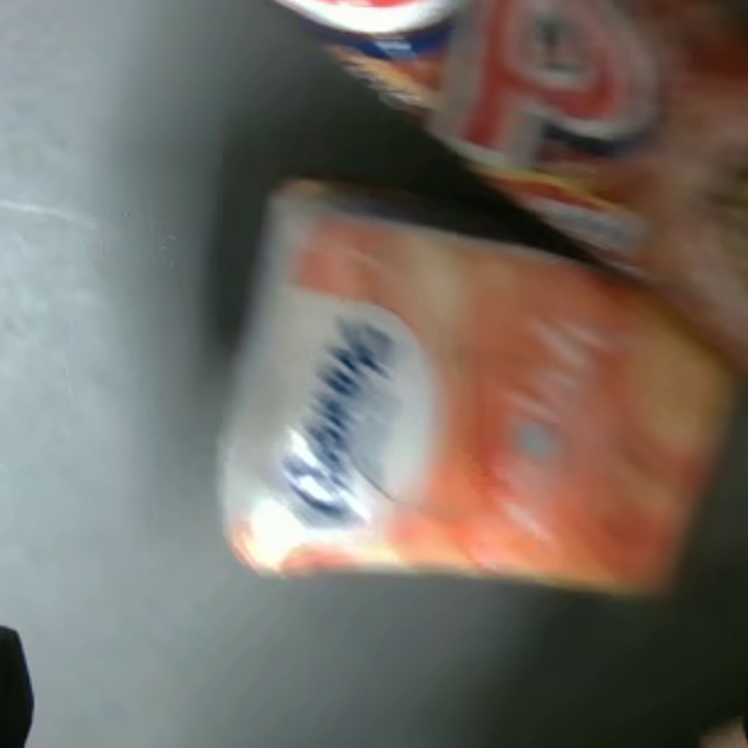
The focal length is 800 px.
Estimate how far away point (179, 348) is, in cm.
12.7
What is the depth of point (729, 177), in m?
0.11
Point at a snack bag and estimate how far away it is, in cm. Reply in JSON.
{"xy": [480, 416], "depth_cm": 11.4}
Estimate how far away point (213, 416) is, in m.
0.13
